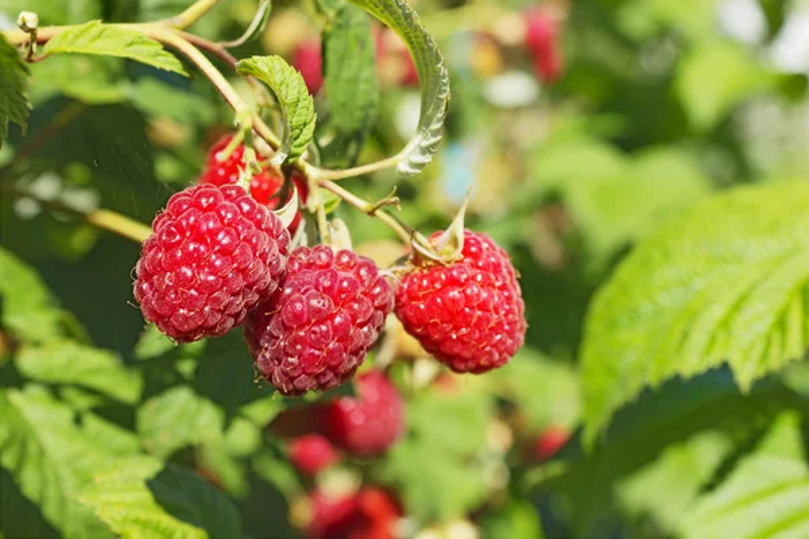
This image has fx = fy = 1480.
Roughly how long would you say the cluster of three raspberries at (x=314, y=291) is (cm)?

Approximately 5.3 centimeters.

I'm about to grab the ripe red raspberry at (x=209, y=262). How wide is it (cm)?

Probably around 2.0 centimeters.

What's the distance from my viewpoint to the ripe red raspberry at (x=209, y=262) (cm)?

19.3 centimeters or so.

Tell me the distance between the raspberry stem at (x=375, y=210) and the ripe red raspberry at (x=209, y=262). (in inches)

Just about 1.0 inches.

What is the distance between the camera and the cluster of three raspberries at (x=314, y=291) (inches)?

7.9 inches from the camera.

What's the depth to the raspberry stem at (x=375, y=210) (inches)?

Looks like 8.1 inches.

